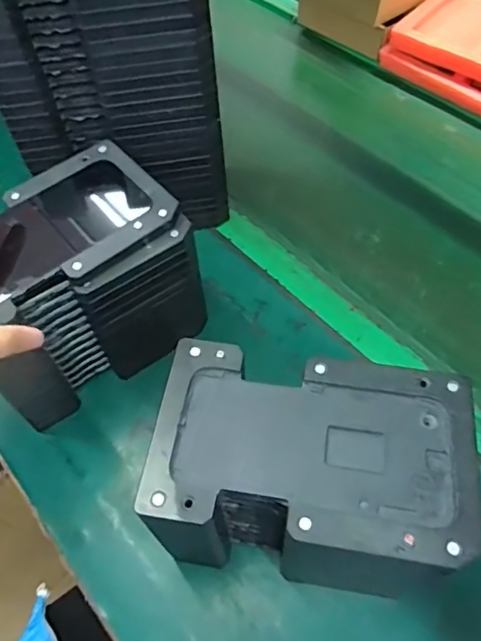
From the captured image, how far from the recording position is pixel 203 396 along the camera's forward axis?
1.126ft

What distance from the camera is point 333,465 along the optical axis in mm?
320

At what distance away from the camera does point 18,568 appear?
2.247ft

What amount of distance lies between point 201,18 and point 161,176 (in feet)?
0.535

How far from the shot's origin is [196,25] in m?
0.413

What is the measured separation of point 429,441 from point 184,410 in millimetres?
150

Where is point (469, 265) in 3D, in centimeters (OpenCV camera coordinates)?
(25.5, -6.2, 58.8)

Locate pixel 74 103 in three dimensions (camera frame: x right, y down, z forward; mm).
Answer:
(-150, -197, 475)

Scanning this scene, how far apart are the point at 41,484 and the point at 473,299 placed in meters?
0.459

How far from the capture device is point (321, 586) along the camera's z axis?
428mm

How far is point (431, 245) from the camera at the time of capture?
601mm

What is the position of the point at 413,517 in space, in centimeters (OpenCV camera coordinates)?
(9.6, 10.9, 30.1)

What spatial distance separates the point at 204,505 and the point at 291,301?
29.0 cm

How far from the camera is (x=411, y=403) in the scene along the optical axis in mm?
333

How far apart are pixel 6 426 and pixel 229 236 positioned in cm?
29.6

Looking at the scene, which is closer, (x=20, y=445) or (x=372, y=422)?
(x=372, y=422)

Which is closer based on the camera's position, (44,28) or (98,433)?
(44,28)

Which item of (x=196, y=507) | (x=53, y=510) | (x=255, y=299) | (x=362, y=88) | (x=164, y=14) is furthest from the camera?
(x=362, y=88)

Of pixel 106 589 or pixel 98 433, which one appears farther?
pixel 98 433

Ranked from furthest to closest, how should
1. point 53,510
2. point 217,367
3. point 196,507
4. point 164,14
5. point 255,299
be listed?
point 255,299
point 53,510
point 164,14
point 217,367
point 196,507

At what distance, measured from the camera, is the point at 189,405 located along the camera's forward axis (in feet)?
1.113

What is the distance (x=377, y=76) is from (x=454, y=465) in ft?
2.104

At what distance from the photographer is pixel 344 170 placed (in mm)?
681
